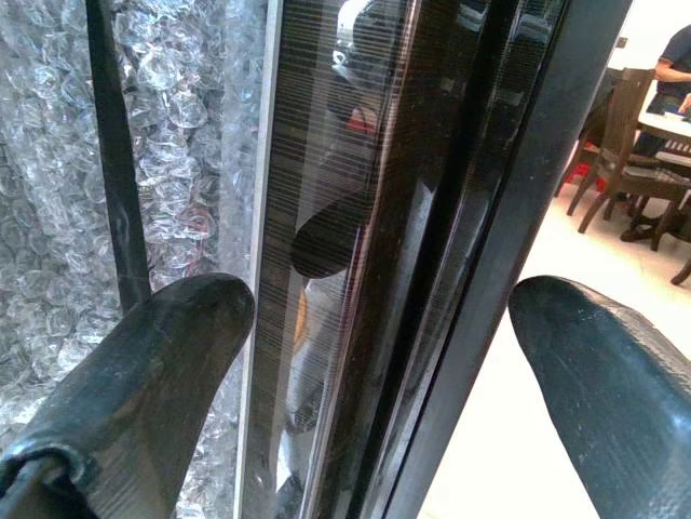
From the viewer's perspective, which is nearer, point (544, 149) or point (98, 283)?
point (544, 149)

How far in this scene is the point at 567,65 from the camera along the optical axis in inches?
3.69

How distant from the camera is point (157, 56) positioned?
9.2cm

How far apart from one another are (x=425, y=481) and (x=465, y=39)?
0.149 metres

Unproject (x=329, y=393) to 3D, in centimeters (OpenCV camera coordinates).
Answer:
(-0.5, 3.9, 12.5)

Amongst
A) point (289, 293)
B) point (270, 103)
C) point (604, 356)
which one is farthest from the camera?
point (289, 293)

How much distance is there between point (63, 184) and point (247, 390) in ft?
0.253

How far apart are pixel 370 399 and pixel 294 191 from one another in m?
0.076

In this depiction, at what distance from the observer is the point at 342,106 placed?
0.282ft

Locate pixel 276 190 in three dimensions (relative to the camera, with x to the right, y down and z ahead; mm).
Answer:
(-16, -15, 99)

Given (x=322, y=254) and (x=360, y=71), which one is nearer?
(x=360, y=71)

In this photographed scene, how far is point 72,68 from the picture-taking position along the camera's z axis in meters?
0.099

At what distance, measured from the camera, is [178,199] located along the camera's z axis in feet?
0.366

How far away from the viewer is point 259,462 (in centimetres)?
15.0

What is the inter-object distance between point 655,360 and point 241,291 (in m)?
0.074

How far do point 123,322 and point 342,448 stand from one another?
95 mm

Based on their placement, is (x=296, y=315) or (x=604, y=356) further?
(x=296, y=315)

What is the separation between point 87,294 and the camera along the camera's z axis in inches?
4.97

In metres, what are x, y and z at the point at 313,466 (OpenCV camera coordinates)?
(-0.011, 0.069, 0.144)

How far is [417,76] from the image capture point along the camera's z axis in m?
0.082

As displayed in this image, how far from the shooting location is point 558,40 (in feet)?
0.302

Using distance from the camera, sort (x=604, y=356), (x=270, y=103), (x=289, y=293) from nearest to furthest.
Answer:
1. (x=604, y=356)
2. (x=270, y=103)
3. (x=289, y=293)
